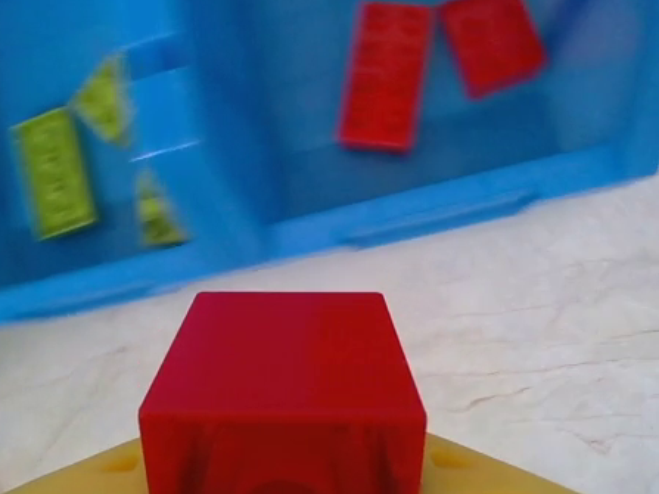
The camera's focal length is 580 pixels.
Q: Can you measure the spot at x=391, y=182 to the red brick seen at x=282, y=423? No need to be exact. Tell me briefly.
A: Estimated: 22 cm.
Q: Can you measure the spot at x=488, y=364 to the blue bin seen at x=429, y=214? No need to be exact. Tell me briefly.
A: Estimated: 9 cm.
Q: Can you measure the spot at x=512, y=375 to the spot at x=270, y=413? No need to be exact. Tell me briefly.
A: Estimated: 22 cm.
